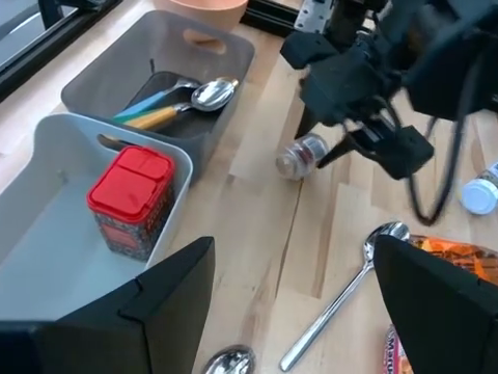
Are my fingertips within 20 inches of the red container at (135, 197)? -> Yes.
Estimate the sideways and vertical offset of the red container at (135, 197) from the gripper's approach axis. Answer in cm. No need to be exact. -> 11 centimetres to the left, 4 centimetres down.
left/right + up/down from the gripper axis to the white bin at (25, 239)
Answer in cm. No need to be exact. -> 23 centimetres to the left, 9 centimetres down.
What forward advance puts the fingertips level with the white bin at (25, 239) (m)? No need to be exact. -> 0.17 metres.
